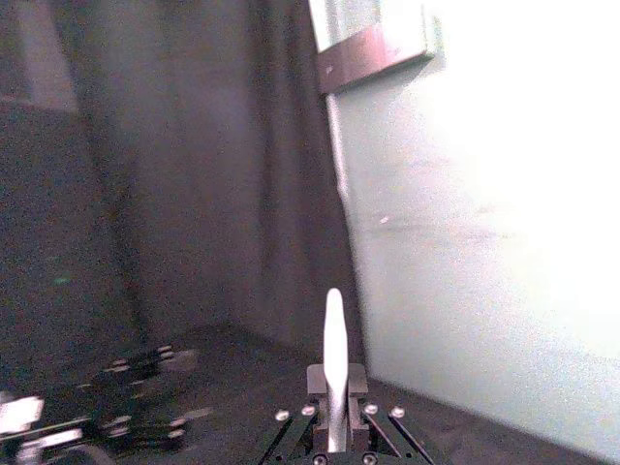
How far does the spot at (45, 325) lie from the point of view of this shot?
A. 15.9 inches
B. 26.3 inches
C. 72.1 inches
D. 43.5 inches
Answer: B
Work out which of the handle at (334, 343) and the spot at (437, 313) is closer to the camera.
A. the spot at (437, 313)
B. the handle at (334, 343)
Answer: B
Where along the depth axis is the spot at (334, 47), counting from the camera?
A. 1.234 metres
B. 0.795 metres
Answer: B
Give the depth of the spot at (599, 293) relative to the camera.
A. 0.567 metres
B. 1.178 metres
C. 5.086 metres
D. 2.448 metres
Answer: A
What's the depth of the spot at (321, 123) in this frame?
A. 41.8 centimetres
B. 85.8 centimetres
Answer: B
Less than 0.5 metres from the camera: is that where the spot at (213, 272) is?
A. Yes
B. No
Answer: B
